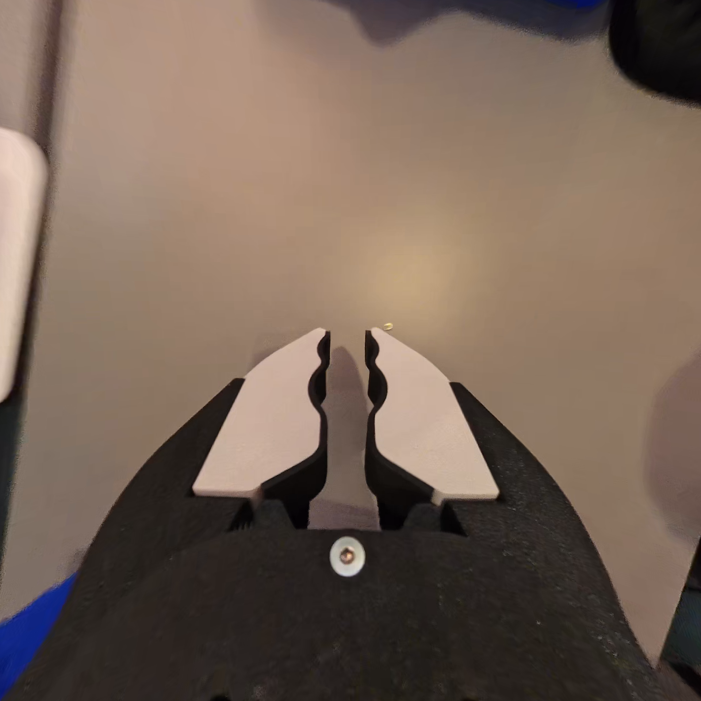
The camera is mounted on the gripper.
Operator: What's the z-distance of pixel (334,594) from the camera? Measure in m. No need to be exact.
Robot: Maybe 0.04 m.
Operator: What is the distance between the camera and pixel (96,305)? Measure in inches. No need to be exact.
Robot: I'd estimate 9 in.
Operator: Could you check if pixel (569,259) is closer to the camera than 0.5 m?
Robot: Yes
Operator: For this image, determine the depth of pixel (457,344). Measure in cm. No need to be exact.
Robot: Depth: 24 cm.
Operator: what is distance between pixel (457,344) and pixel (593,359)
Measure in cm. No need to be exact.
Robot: approx 11 cm
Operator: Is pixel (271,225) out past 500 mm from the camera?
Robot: No
